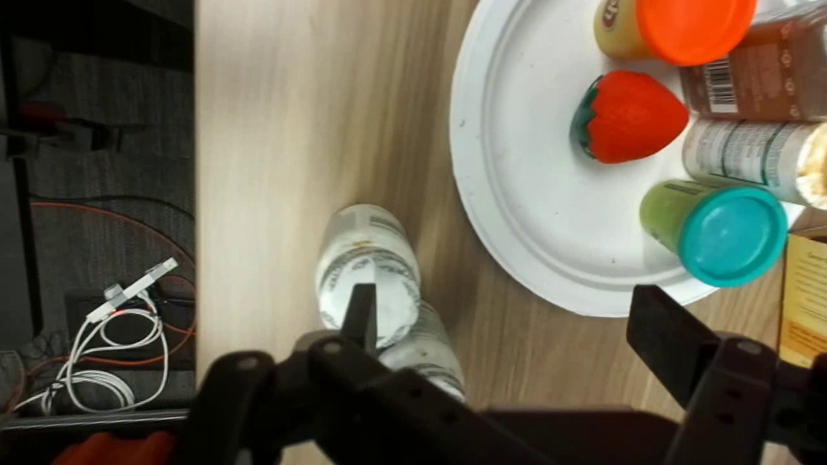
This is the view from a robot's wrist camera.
Q1. Tell me the width of the red strawberry at pixel (x=627, y=116) in the real world. I need it in mm. Format: JSON
A1. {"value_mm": 41}

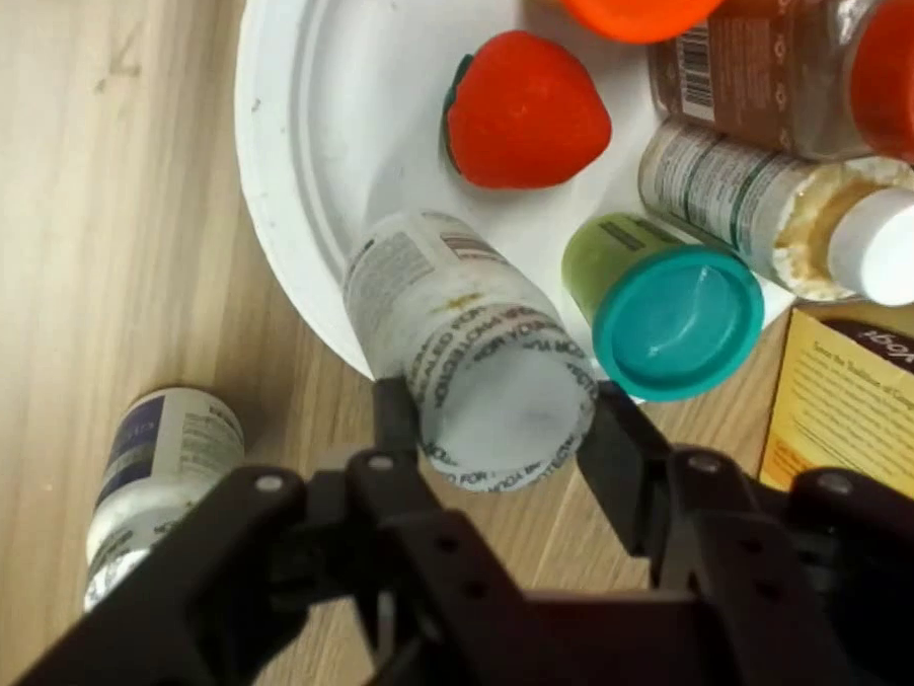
Q2. Tell me the width of the red strawberry-like toy at pixel (x=528, y=115) in the real world. I need it in mm. Format: JSON
A2. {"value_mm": 43}

